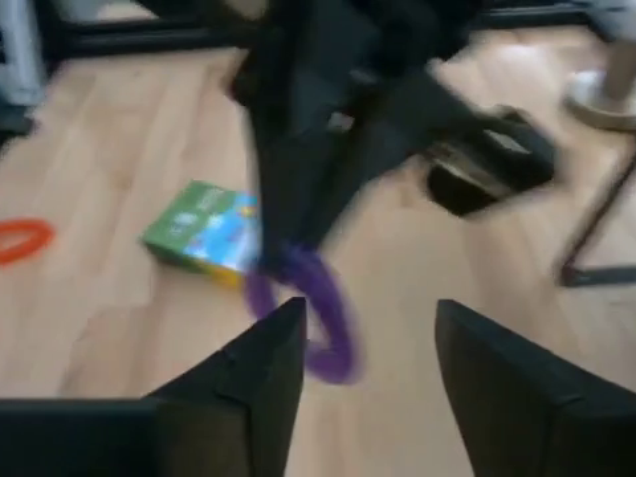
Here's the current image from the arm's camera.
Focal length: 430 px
Would you need to slide right to line up with the green box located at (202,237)? Yes or no?

no

Robot, how far forward along the approach axis is the green box from your fingertips, in inches?

About 8.5in along the axis.

